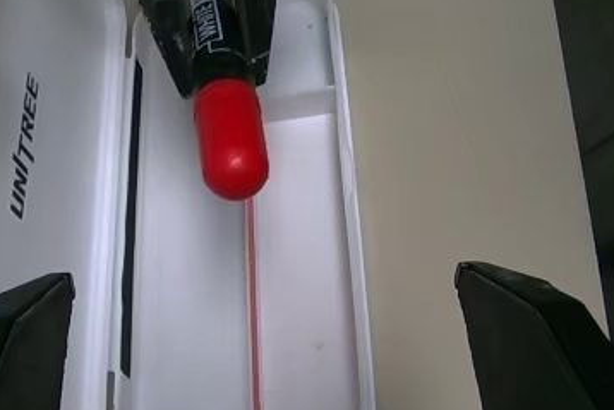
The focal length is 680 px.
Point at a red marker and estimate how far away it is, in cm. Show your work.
Pixel: (227, 105)
Edge pixels: (194, 75), (247, 68)
Apparent size = √((247 − 194)² + (75 − 68)²) = 53 px
Physical size ≈ 1.5 cm
Distance = focal length × physical size ÷ apparent size = 680 × 1.5 ÷ 53 = 19.2 cm
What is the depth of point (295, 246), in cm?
25.0
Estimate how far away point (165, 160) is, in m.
0.274
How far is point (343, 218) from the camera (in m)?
0.249
